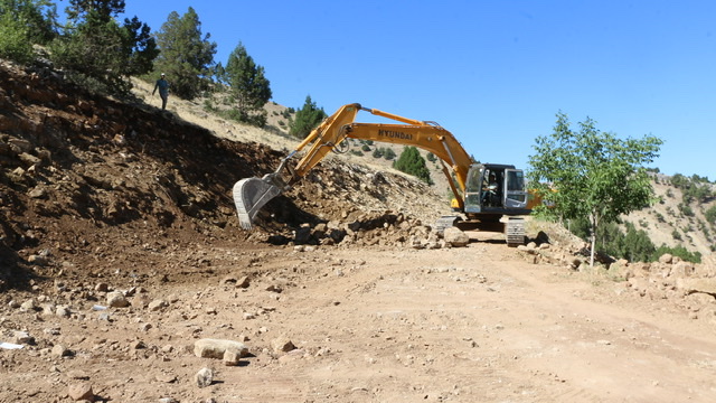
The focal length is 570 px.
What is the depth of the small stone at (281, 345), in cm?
650.4
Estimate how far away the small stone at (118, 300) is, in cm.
818.0
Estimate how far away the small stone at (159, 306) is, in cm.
820.3
